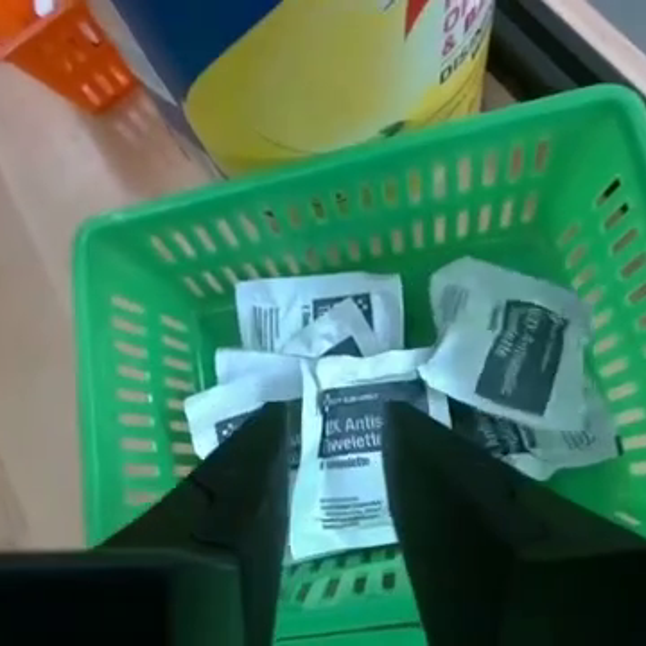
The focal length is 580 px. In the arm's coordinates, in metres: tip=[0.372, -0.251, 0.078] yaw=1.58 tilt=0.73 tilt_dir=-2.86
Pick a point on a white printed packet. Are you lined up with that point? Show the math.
White printed packet: pixel (343, 463)
Going straight down, the gripper lands at: (382, 463)
Offset right in the image: about -0.009 m
Offset up in the image: about -0.002 m
Image right, in the arm's axes = (cos(yaw), sin(yaw)) = (cos(1.58), sin(1.58)) = (-0.009, 1.000)
Image up, in the arm's axes = (-sin(yaw), cos(yaw)) = (-1.000, -0.009)
Move = offset right * image right + offset up * image up = -0.009 * (-0.009, 1.000) + (-0.002) * (-1.000, -0.009) = (0.002, -0.009) m
Goal = tip + move = (0.372, -0.251) + (0.002, -0.009) = (0.374, -0.260) m
Length of the move = sqrt(0.002^2 + (-0.009)^2) = 0.009 m
Lined up (within 0.02 m)? 0.009 < 0.02, so yes
